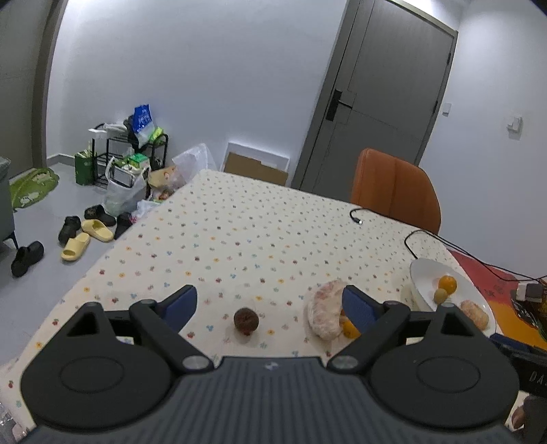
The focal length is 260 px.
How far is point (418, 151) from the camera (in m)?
1.62
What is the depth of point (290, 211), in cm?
51.4
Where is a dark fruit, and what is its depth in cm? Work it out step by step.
Location: (245, 321)
Edge pixels: (236, 311), (255, 330)
Apparent size = sqrt((255 - 236)^2 + (330 - 311)^2) = 27 px
True size: about 2.6 cm
Depth = focal length * true size / apparent size = 260 * 2.6 / 27 = 25.0 cm
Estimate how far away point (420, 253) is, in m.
0.52
